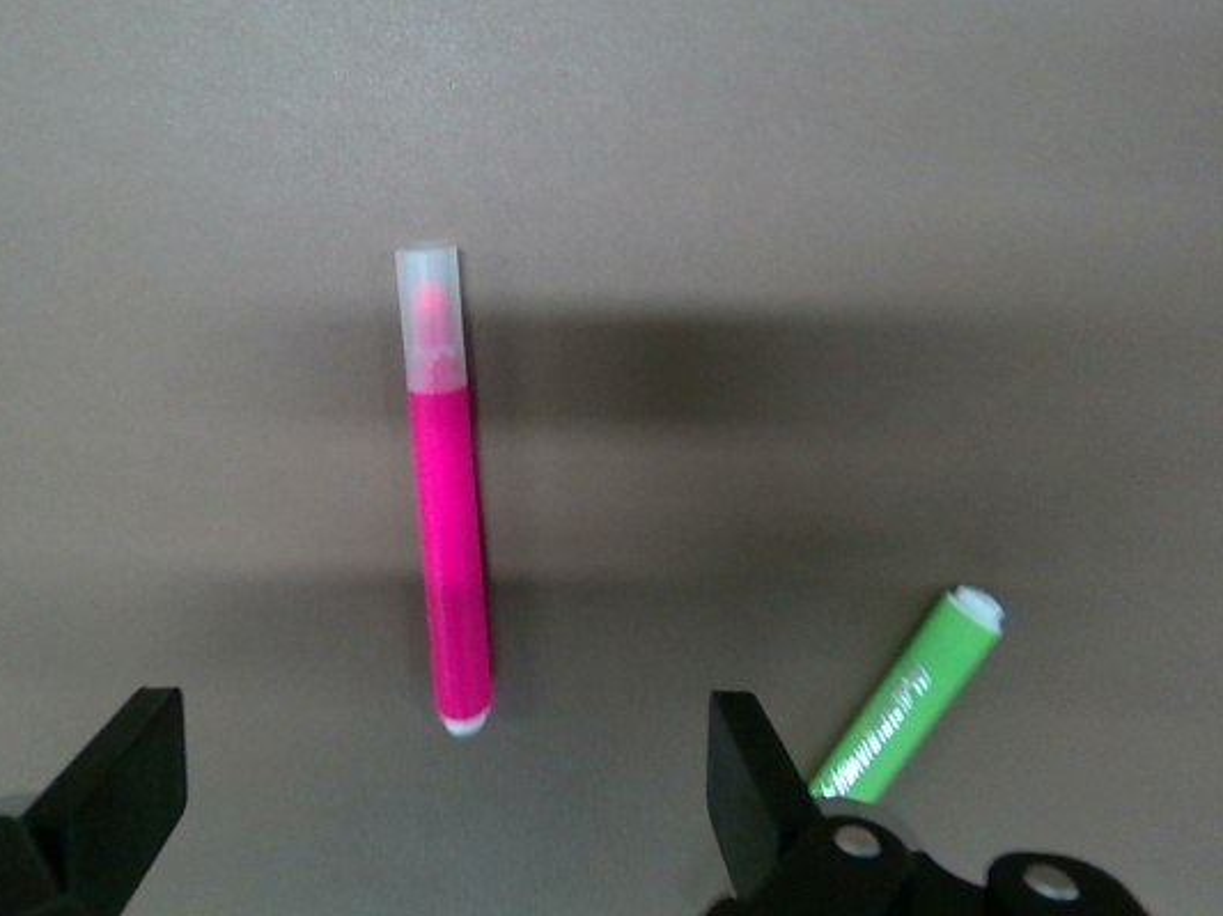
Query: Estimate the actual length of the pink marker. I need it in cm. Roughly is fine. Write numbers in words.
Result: thirteen centimetres
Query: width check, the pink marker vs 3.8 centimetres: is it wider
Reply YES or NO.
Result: NO
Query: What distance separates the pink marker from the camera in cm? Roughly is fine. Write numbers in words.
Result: twenty-three centimetres
